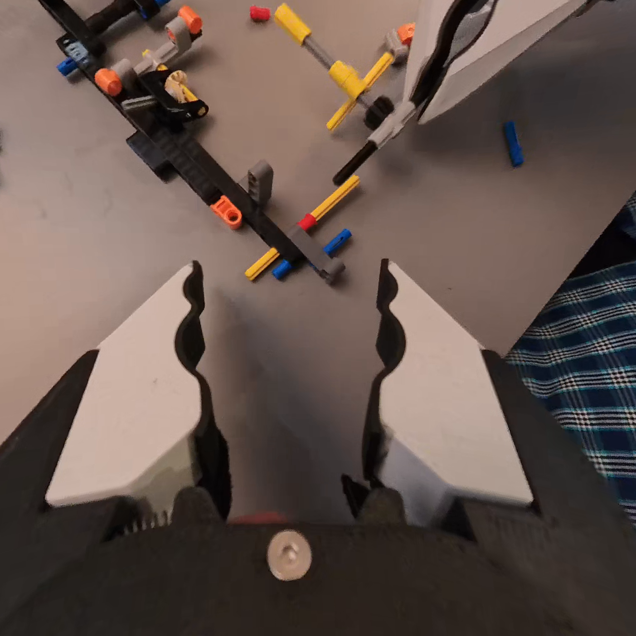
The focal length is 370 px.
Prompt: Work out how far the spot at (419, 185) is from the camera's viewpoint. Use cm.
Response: The spot at (419, 185) sits about 19.0 centimetres away.

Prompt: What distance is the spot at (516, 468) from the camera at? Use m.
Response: It's about 0.068 metres away.

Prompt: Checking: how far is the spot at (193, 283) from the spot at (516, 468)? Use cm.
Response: Close to 9.7 centimetres.

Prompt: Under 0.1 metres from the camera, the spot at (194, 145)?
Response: no

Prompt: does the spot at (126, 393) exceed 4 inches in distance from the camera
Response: no

